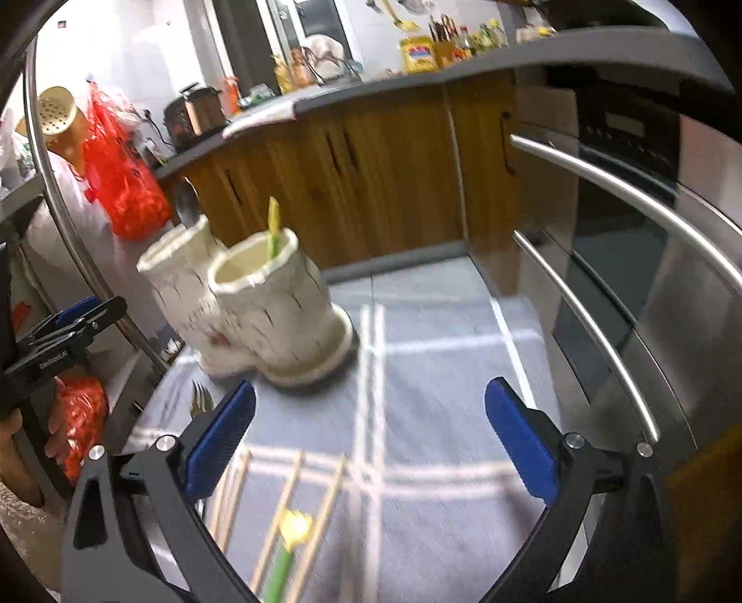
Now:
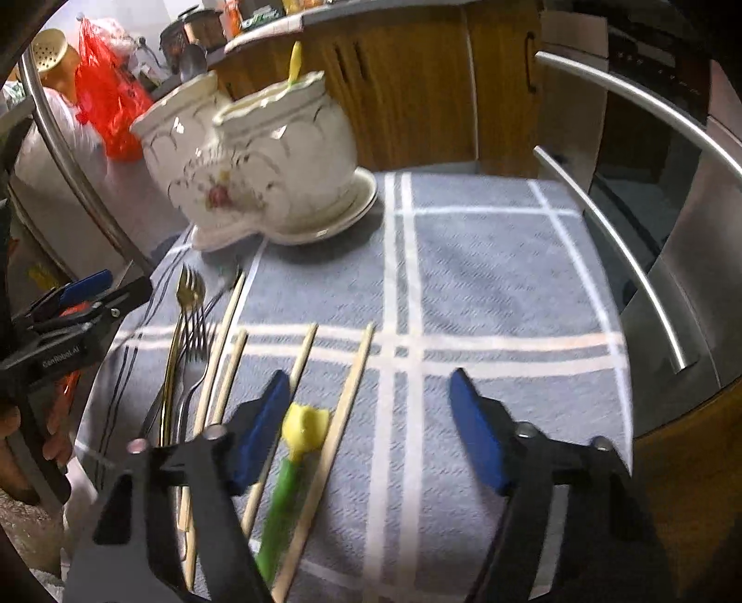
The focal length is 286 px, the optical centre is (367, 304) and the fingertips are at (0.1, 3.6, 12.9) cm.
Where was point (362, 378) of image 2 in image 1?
[337, 495]
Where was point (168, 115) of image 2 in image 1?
[170, 266]
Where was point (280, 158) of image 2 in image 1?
[266, 328]
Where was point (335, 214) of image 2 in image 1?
[315, 359]
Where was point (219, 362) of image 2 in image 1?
[230, 473]
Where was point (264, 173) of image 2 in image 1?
[254, 335]
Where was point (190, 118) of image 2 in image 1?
[189, 272]
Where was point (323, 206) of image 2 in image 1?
[304, 356]
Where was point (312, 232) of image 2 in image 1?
[297, 375]
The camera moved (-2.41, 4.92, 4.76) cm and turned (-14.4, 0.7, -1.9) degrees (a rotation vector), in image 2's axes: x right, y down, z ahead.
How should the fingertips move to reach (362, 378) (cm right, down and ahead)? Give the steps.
Match in image 1: (337, 495)
Lens distortion: too large to triangulate
Depth: about 14.6 cm
Right of the camera = (x - centre x) * depth / focal length = (362 - 367) * 14.6 / 286 = -0.3 cm
Down from the camera = (y - centre y) * depth / focal length = (378 - 304) * 14.6 / 286 = 3.8 cm
From the fingertips = (right, down, depth) - fingertips = (-0.3, 3.8, 14.6) - (0.1, 3.6, 12.9) = (-0.4, 0.2, 1.7) cm
Is that point where the fingertips would close? no
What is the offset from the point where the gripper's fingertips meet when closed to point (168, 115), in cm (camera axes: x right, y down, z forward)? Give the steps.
Match in image 1: (170, 266)
Lens distortion: too large to triangulate
Depth: about 12.8 cm
Right of the camera: about -13.9 cm
Down from the camera: about -13.1 cm
From the fingertips = (right, down, depth) - fingertips = (-13.9, -13.1, 12.8) - (0.1, 3.6, 12.9) = (-14.0, -16.7, -0.1) cm
Is that point where the fingertips would close? no
